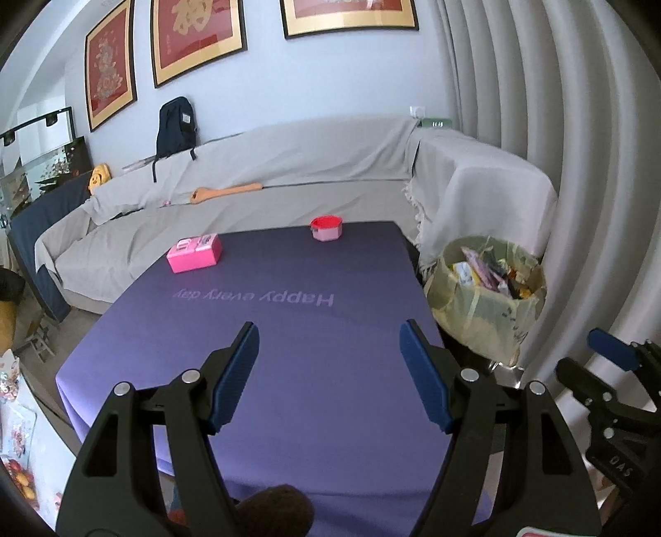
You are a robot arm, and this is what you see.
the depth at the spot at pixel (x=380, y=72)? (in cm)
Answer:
100.2 cm
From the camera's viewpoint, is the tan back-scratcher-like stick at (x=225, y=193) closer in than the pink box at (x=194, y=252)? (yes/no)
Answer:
no
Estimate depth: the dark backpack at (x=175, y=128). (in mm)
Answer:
1106 mm
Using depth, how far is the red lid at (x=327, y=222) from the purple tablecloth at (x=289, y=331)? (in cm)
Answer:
31.2 cm
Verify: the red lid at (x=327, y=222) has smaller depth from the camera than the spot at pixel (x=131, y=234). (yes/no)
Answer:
yes
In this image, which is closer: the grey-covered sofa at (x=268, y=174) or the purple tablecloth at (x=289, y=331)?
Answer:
the purple tablecloth
